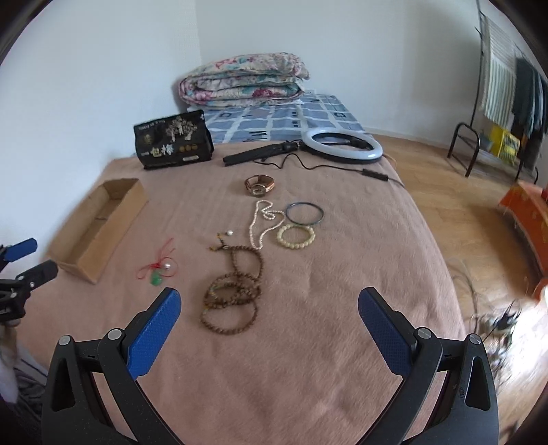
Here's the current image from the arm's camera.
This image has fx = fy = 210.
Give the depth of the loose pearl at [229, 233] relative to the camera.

Looks like 35.6 centimetres.

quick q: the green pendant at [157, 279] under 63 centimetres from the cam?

yes

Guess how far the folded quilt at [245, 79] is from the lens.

About 94.7 centimetres from the camera.

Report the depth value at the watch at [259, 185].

About 42.0 centimetres.

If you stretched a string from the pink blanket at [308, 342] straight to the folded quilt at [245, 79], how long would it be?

Around 121.2 centimetres, point to point.

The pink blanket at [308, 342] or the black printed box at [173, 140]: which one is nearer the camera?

Looks like the pink blanket.

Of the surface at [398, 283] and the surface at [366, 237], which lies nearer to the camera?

Going with the surface at [398, 283].

